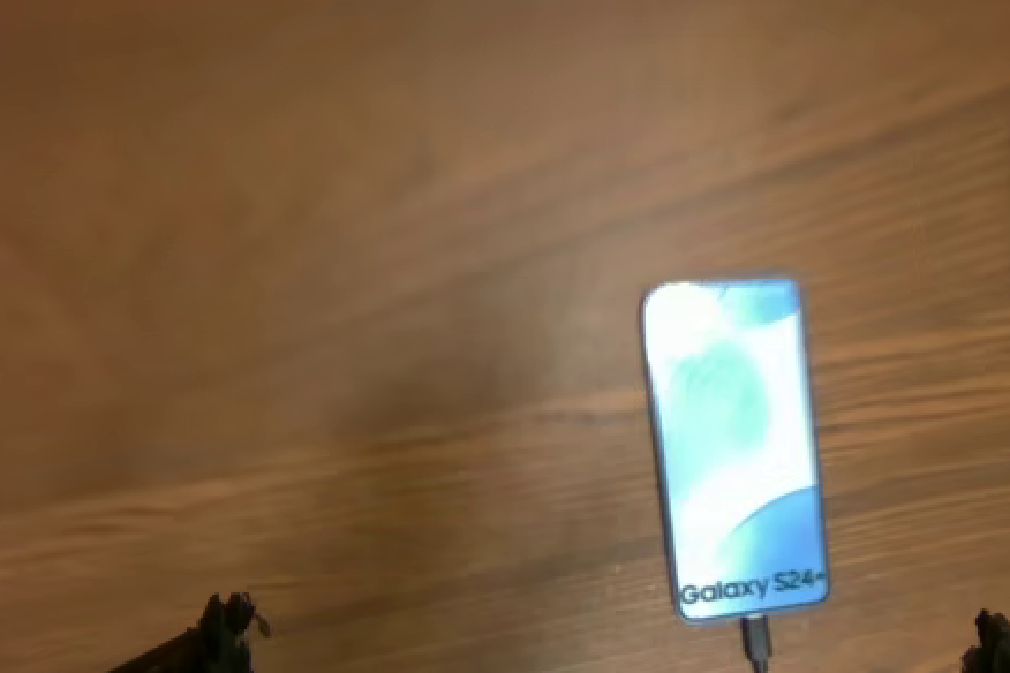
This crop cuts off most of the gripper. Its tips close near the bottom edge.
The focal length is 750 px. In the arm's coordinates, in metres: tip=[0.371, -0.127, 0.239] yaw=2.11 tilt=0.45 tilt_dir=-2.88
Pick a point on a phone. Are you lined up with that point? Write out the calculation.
Phone: at (720, 326)
Where the gripper would land: (541, 456)
Gap right in the picture: about 0.083 m
Gap up in the picture: about 0.063 m
Picture right, in the arm's axes = (cos(yaw), sin(yaw)) = (cos(2.11), sin(2.11)) = (-0.513, 0.858)
Picture up, in the arm's axes = (-sin(yaw), cos(yaw)) = (-0.858, -0.513)
Move = gap right * picture right + gap up * picture up = 0.083 * (-0.513, 0.858) + 0.063 * (-0.858, -0.513) = (-0.097, 0.039) m
Target = tip + move = (0.371, -0.127) + (-0.097, 0.039) = (0.274, -0.088) m
Length of the move = sqrt((-0.097)^2 + 0.039^2) = 0.105 m
Lined up (within 0.02 m)? 0.105 >= 0.02, so no
